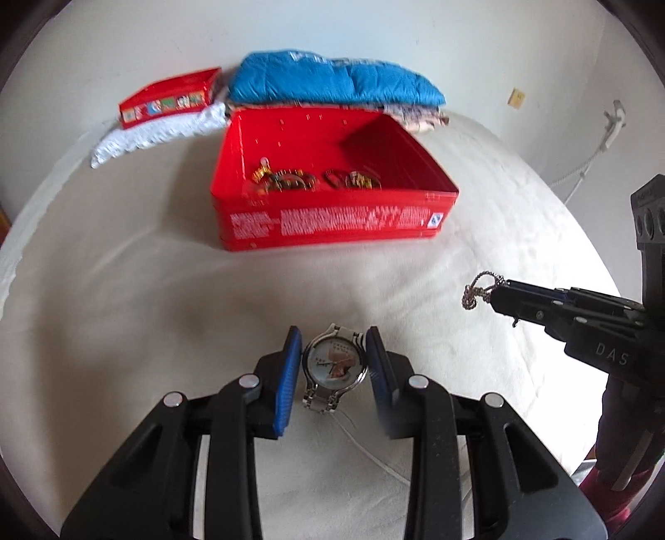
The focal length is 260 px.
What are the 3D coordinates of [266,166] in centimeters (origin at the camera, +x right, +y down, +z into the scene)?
(-8.9, -14.1, 30.8)

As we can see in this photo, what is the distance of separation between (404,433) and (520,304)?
11.7 centimetres

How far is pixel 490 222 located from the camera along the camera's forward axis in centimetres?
33.4

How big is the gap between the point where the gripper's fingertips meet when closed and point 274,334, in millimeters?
82

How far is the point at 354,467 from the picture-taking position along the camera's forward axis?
144 millimetres

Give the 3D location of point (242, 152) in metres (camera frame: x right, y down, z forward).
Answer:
(-0.143, -0.189, 0.351)

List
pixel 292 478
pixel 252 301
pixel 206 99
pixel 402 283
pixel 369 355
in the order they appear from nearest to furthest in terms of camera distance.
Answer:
1. pixel 369 355
2. pixel 292 478
3. pixel 252 301
4. pixel 402 283
5. pixel 206 99

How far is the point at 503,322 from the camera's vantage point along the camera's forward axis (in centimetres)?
23.2

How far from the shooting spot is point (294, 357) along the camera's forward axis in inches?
3.95

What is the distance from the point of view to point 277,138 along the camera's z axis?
364 millimetres

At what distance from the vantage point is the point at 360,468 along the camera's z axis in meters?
0.143

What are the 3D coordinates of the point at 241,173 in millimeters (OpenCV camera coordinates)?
(-128, -137, 316)

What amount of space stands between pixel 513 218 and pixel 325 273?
355 mm

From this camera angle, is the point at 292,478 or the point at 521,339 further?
the point at 521,339

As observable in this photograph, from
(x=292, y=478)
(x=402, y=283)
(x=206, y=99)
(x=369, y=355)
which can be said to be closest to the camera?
(x=369, y=355)

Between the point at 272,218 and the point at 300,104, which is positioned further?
the point at 300,104

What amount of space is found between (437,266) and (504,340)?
11.2cm

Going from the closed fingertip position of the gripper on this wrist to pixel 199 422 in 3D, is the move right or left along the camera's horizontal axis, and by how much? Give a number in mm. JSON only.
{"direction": "left", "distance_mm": 41}

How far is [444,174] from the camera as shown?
261 mm

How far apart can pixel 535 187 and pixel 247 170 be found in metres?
0.668

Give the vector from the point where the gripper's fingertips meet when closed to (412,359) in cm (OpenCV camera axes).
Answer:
(6.7, 3.8, 6.9)

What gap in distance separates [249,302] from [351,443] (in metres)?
0.141

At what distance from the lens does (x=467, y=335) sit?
8.63 inches

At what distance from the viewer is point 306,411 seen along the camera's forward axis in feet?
0.541

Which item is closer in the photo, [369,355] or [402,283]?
[369,355]

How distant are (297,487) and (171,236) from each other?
26.6 cm

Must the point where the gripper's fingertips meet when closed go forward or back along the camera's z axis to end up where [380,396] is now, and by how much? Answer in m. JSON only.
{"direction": "back", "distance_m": 0.050}
